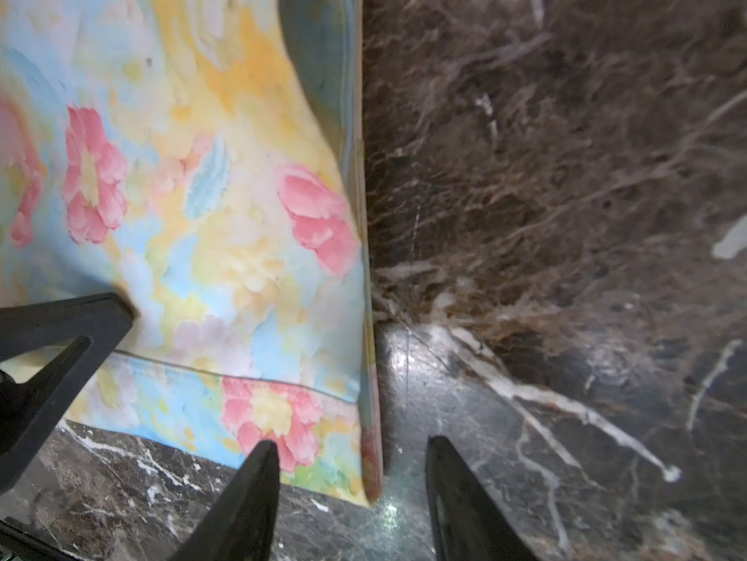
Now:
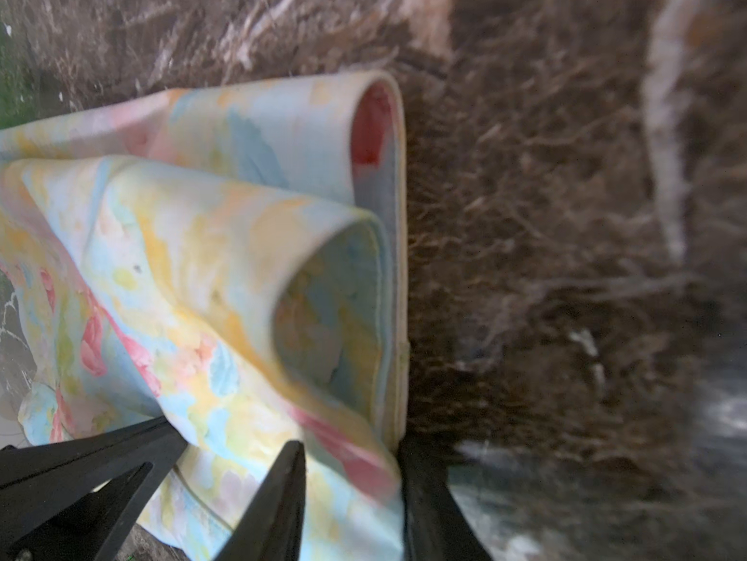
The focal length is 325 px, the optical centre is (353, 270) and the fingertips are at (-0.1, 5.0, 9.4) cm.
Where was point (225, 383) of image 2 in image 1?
[205, 198]
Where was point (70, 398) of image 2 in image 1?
out of view
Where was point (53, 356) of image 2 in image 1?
out of view
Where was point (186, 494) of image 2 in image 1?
[133, 361]
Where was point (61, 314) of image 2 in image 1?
out of view
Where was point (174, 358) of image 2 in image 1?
[153, 171]
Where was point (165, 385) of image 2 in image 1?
[132, 208]
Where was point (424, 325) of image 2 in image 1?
[371, 123]
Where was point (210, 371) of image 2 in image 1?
[191, 186]
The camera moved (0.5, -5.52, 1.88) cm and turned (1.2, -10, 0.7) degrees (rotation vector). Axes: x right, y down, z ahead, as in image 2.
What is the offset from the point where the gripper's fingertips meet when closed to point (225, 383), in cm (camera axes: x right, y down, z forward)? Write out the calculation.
Same point in image 1: (205, 198)
Lens distortion: small
With the camera's turn undone = (205, 198) rotated by (-1.2, 10, -0.7) degrees = (269, 211)
Shift in y = 211 - 383 = -172 px
Pixels from centre = 211 - 270 = -59 px
Depth = (focal length * move down - pixels from centre * move ahead) / shift = (325 * (-5.52) - (-59) * 1.88) / (-172) = (-1794 - (-110.92)) / (-172) = -1683.08 / (-172) = 9.8 cm
Right of the camera ≈ -3.9 cm
Down from the camera ≈ 3.2 cm
From the fingertips = (right, down, depth) - fingertips = (-3.9, 3.2, 9.8) - (-0.1, 5.0, 9.4) = (-3.8, -1.8, 0.4) cm
Between the fingers? maybe
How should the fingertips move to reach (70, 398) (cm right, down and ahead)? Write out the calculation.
Same point in image 1: out of view, so can't triangulate
Estimated depth ≈ 18.6 cm
Right of the camera ≈ -16.3 cm
Down from the camera ≈ 6.8 cm
From the fingertips = (right, down, depth) - fingertips = (-16.3, 6.8, 18.6) - (-0.1, 5.0, 9.4) = (-16.2, 1.8, 9.2) cm
Between the fingers? no
